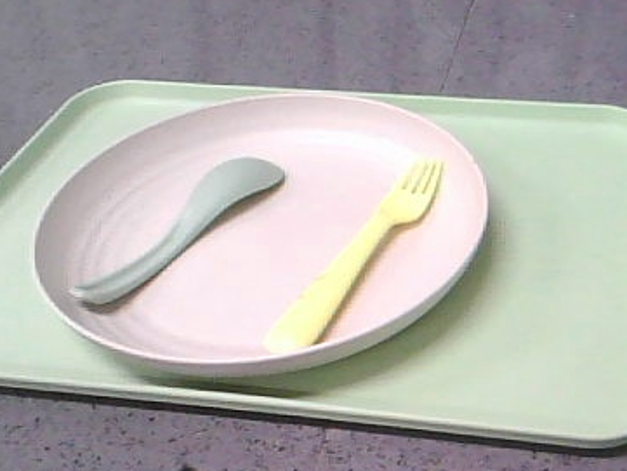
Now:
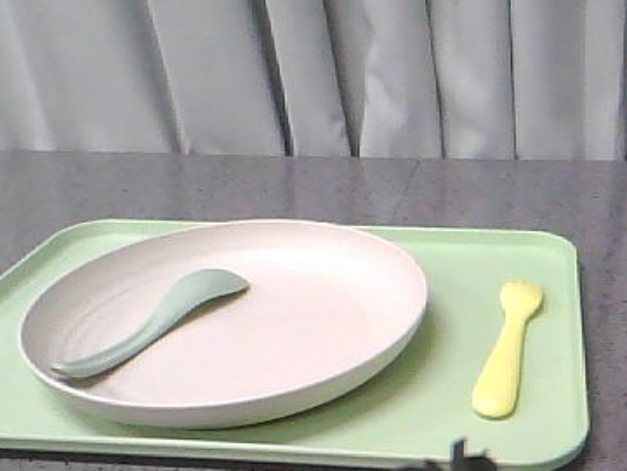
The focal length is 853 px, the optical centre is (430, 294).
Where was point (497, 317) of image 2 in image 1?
[566, 225]
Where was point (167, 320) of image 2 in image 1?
[195, 226]
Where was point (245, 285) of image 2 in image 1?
[281, 177]
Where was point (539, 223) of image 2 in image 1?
[614, 87]
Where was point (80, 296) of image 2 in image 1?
[99, 192]
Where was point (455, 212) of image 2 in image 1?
[517, 70]
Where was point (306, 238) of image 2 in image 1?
[347, 116]
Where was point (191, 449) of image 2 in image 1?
[227, 403]
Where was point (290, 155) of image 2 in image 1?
out of view
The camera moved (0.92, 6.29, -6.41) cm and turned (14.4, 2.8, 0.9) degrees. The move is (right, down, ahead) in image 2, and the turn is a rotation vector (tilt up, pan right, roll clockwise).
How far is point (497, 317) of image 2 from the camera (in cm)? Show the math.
Match in image 1: (566, 225)
Lens distortion: small
Corrected for the turn = (566, 225) rotated by (-14.4, -2.8, -0.9) degrees = (525, 439)
Disparity in y = 439 - 317 = 122 px
Pixels from centre = 439 - 294 = 145 px
Depth = (focal length · move down - pixels from centre · move ahead) / disparity = (853 · 6.29 - 145 · (-6.41)) / 122 = (5365.37 - (-929.45)) / 122 = 6294.82 / 122 = 51.6 cm
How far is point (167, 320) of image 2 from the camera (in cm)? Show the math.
Match in image 1: (195, 226)
Lens distortion: small
Corrected for the turn = (195, 226) rotated by (-14.4, -2.8, -0.9) degrees = (147, 447)
Disparity in y = 447 - 320 = 127 px
Pixels from centre = 447 - 294 = 153 px
Depth = (focal length · move down - pixels from centre · move ahead) / disparity = (853 · 6.29 - 153 · (-6.41)) / 127 = (5365.37 - (-980.73)) / 127 = 6346.1 / 127 = 50.0 cm
